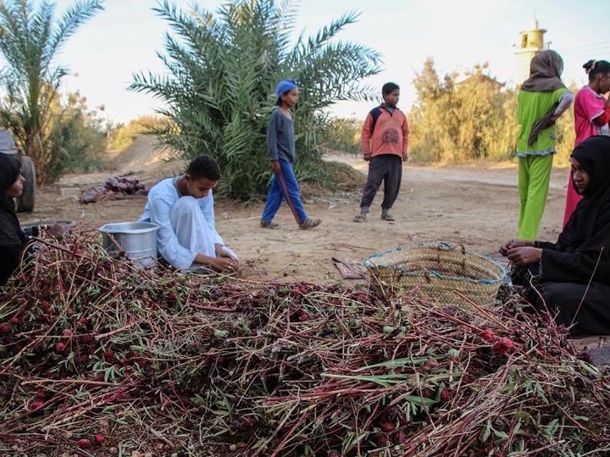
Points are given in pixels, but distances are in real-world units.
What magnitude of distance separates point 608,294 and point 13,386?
3171mm

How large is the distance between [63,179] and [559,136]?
13328 millimetres

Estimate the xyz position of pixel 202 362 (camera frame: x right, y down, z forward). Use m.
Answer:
(-0.42, 0.55, 2.15)

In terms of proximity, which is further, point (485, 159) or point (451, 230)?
point (485, 159)

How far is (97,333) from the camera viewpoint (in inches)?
95.8

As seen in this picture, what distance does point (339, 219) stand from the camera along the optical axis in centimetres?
732

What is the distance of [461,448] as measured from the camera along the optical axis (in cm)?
160

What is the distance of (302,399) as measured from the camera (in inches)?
68.3

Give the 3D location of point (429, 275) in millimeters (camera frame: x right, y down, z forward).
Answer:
(703, 265, 3040)

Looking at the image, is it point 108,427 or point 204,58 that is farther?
point 204,58

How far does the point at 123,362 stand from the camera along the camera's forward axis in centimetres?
235

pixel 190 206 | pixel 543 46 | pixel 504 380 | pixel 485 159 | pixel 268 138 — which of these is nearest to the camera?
pixel 504 380

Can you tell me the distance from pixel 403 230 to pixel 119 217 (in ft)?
13.0

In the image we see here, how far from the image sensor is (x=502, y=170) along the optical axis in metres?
14.9

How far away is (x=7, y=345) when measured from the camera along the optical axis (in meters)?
2.37

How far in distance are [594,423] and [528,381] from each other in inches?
14.0

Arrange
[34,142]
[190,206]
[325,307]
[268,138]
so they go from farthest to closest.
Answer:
1. [34,142]
2. [268,138]
3. [190,206]
4. [325,307]

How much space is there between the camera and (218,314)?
272cm

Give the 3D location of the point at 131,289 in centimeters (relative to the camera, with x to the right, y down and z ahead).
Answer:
(-91, 32, 277)

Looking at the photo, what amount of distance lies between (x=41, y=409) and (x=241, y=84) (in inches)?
267

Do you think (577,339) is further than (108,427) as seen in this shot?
Yes

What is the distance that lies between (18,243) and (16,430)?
1264 millimetres

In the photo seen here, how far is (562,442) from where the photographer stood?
167 cm
